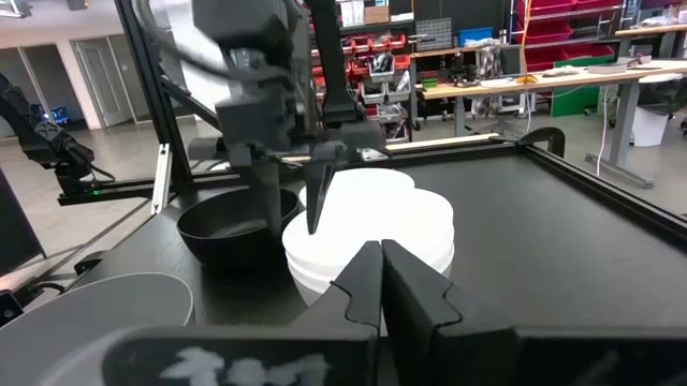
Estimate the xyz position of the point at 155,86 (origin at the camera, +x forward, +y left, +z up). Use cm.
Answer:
(66.7, 36.8, 21.0)

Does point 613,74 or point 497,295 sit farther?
point 613,74

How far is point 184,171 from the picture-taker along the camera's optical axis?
2.430 feet

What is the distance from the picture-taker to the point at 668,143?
300.3 cm

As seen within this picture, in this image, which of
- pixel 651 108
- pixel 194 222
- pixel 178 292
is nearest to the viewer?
pixel 178 292

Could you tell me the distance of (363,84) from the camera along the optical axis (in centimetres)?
229.2

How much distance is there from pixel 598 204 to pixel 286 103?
465 millimetres

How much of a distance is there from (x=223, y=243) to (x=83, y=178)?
59.2 cm

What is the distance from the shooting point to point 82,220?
9.589 ft

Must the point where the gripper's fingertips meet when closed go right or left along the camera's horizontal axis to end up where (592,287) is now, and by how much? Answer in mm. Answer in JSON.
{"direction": "right", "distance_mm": 231}

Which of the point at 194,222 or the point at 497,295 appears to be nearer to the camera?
the point at 497,295

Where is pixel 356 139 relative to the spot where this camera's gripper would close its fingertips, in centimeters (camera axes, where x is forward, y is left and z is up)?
(17.7, 0.1, 6.3)

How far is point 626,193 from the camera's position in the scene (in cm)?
46.6

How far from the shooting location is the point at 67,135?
2.357 feet

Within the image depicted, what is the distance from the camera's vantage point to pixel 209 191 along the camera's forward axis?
721 millimetres

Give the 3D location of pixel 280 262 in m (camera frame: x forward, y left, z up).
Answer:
(0.438, 0.081, -0.086)

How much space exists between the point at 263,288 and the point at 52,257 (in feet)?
9.062

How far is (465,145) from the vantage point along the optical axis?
770 mm

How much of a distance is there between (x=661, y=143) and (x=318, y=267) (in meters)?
3.957

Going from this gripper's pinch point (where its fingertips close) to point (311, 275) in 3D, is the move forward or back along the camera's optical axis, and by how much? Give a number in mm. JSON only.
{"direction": "forward", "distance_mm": 179}

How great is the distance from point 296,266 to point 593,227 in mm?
376

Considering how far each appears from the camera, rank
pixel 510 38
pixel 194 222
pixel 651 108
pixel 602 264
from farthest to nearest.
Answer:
pixel 510 38, pixel 651 108, pixel 194 222, pixel 602 264

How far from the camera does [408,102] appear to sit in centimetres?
248.2

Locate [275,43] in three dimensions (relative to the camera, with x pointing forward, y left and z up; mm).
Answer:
(243, 49, 106)

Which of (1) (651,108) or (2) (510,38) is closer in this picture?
(1) (651,108)

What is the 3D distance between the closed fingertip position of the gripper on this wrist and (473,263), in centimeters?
31.9
